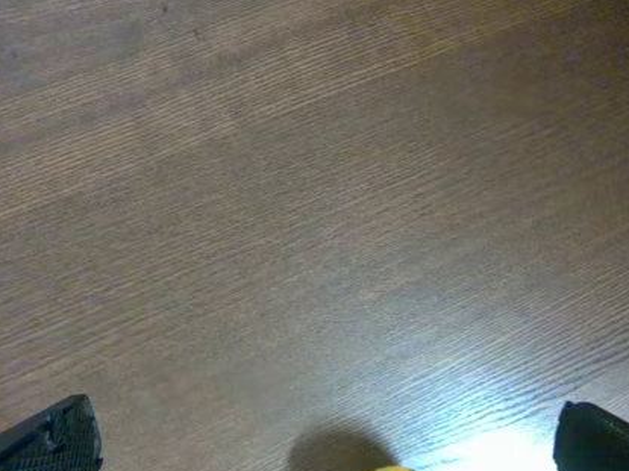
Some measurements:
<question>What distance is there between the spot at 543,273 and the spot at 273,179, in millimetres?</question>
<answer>214</answer>
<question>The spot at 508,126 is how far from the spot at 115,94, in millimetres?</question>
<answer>279</answer>
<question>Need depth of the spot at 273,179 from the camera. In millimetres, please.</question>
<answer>334</answer>
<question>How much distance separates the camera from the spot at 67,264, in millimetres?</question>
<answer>308</answer>
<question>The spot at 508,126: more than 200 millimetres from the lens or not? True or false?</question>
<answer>true</answer>
